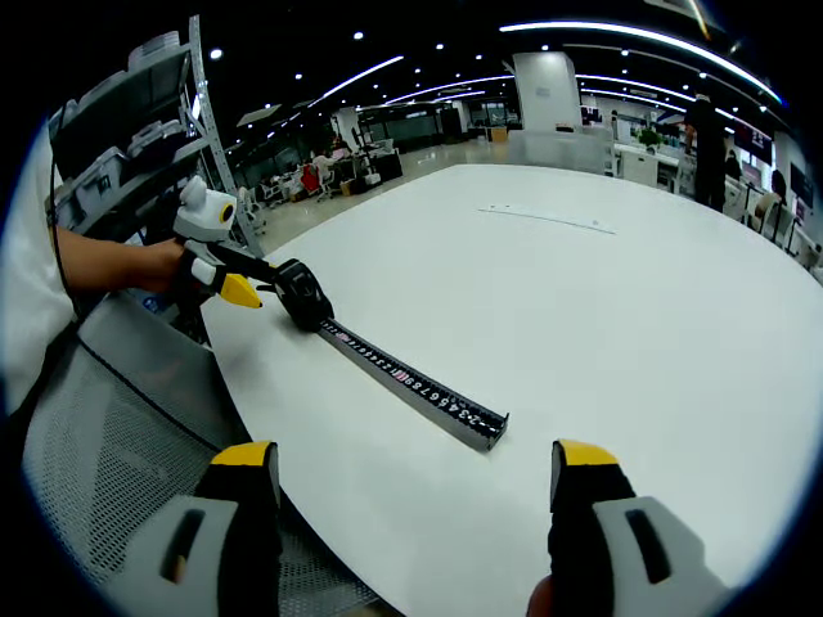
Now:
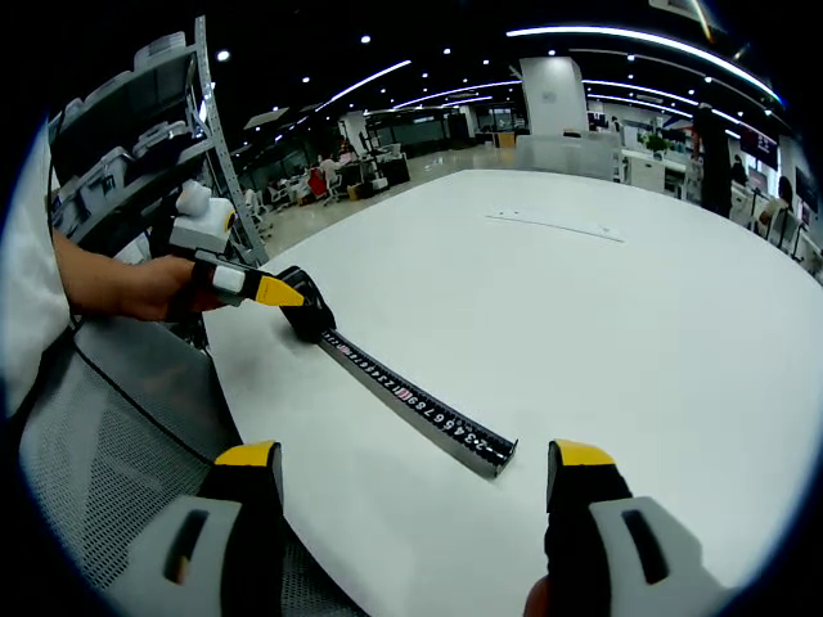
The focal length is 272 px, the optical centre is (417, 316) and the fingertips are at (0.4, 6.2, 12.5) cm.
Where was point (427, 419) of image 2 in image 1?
[423, 398]
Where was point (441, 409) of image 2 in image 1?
[436, 388]
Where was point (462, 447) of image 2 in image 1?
[457, 423]
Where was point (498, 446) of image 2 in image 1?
[491, 420]
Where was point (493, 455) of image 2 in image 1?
[486, 429]
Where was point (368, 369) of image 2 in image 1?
[366, 354]
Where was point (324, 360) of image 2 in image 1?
[323, 347]
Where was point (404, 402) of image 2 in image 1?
[401, 383]
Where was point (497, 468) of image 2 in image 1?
[489, 440]
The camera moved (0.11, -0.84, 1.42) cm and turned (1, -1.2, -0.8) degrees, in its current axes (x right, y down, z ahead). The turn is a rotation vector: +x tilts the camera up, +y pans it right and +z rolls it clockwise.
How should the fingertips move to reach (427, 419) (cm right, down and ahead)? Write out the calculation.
In image 1: (423, 398)
Lens distortion: too large to triangulate
Depth ≈ 20.0 cm
Right of the camera ≈ 0.8 cm
Down from the camera ≈ 8.0 cm
From the fingertips = (right, down, depth) - fingertips = (0.8, 8.0, 20.0) - (0.4, 6.2, 12.5) = (0.4, 1.8, 7.5) cm
Between the fingers? no
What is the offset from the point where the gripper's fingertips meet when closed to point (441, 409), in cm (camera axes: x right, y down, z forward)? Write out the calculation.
In image 1: (436, 388)
Lens distortion: too large to triangulate
Depth ≈ 20.4 cm
Right of the camera ≈ 1.9 cm
Down from the camera ≈ 7.3 cm
From the fingertips = (right, down, depth) - fingertips = (1.9, 7.3, 20.4) - (0.4, 6.2, 12.5) = (1.5, 1.1, 7.9) cm
Between the fingers? no
